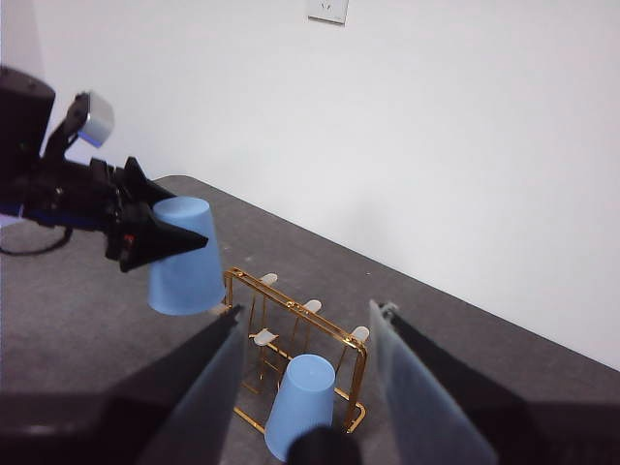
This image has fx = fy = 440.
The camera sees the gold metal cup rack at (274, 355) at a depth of 70.2 cm.
